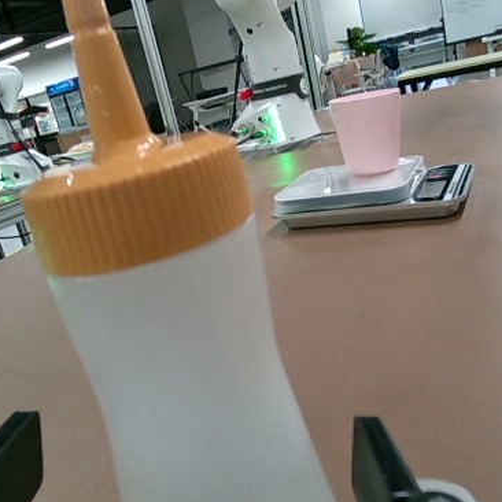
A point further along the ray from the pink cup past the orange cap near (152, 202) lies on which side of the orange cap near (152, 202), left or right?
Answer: left
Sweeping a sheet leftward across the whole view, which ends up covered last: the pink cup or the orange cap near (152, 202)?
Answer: the orange cap
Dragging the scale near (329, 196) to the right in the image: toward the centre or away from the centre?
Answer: away from the centre
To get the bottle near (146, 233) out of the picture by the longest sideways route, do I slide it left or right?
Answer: right
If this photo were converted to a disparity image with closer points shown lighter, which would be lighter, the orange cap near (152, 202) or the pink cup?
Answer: the orange cap
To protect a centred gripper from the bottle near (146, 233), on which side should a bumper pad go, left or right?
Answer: left
